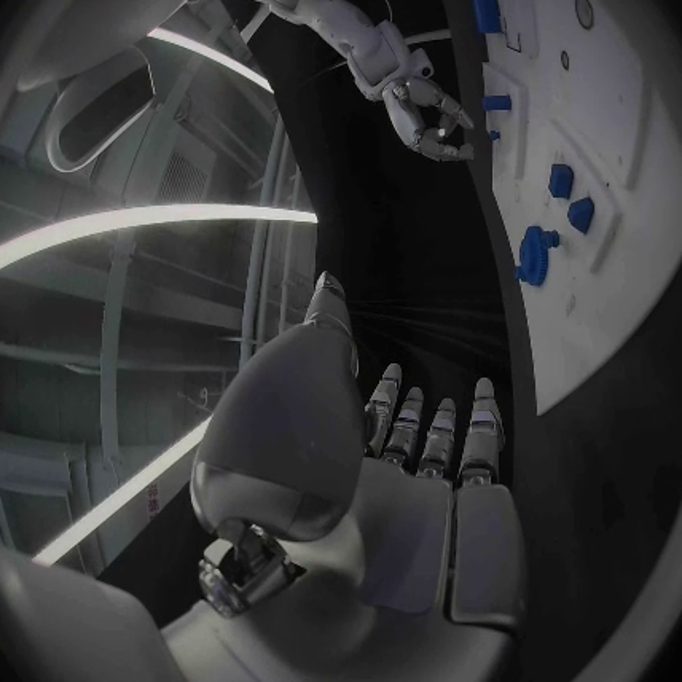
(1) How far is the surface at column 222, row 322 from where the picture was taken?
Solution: 2.34 metres.
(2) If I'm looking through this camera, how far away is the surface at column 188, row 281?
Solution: 2.01 metres.
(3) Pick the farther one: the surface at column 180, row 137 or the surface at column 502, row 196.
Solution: The surface at column 180, row 137.
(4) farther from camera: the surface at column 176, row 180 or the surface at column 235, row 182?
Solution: The surface at column 235, row 182.
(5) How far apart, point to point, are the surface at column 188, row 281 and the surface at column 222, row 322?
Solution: 0.56 metres.
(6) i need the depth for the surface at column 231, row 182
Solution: 2.42 metres.
